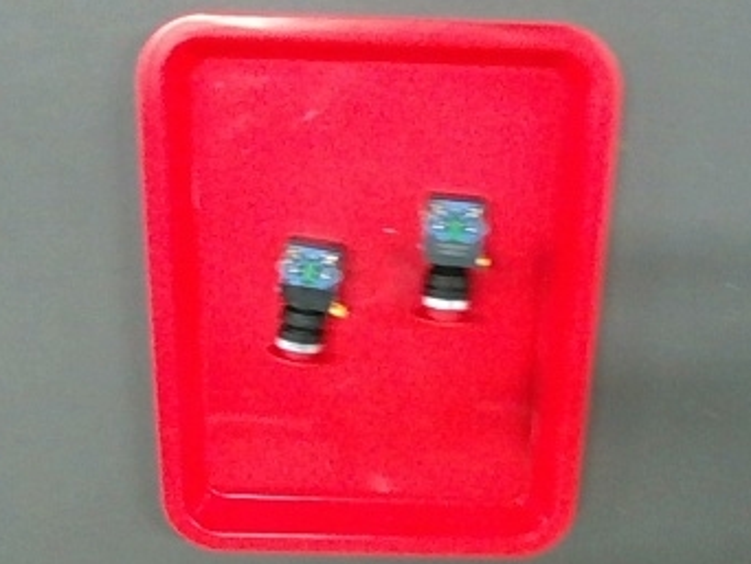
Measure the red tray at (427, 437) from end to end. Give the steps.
Actual span ≈ 33.4 cm
Opposite edges: (369, 552), (381, 19)
Apparent span = √((381 − 369)² + (552 − 19)²) = 533 px
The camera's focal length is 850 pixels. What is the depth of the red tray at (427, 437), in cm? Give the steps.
Depth = focal length × actual span ÷ apparent span = 850 × 33.4 ÷ 533 = 53.3 cm
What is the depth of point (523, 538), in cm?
56.0
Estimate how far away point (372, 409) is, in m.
0.55
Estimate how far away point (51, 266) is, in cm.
52.0
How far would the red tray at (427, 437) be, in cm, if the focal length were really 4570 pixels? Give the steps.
Depth = focal length × actual span ÷ apparent span = 4570 × 33.4 ÷ 533 = 286.4 cm
